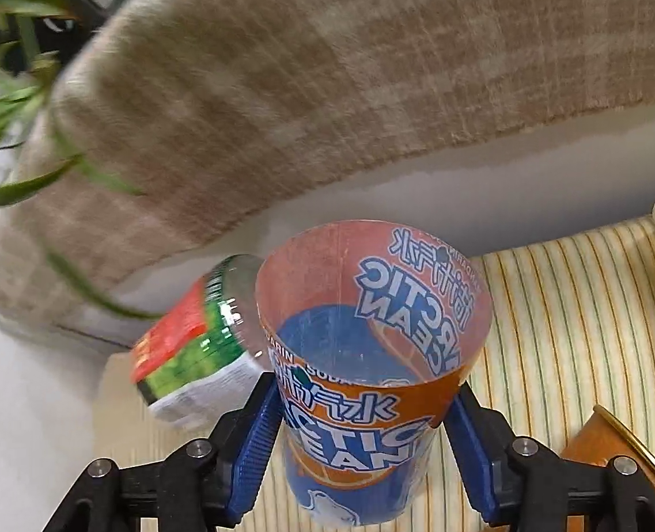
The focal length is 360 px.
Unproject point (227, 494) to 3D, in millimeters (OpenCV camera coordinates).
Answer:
(-23, 49, 64)

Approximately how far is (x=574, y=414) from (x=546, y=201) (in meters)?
0.129

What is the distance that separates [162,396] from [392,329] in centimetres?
13.9

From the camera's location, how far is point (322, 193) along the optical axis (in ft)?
0.667

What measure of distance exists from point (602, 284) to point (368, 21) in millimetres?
166

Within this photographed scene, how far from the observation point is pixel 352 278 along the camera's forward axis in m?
0.104

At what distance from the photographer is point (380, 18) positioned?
109 millimetres

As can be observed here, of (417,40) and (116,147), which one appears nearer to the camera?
(417,40)

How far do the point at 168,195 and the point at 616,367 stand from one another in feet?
0.854

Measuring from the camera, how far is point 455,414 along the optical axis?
0.090 meters

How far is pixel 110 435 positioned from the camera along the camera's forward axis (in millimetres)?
294

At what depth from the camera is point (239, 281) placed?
0.173m

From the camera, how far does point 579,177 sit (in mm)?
171

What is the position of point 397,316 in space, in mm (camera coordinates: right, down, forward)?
(20, 15, 100)

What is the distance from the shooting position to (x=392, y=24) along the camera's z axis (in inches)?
4.38

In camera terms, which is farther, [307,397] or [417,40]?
[417,40]

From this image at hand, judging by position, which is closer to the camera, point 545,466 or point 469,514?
point 545,466
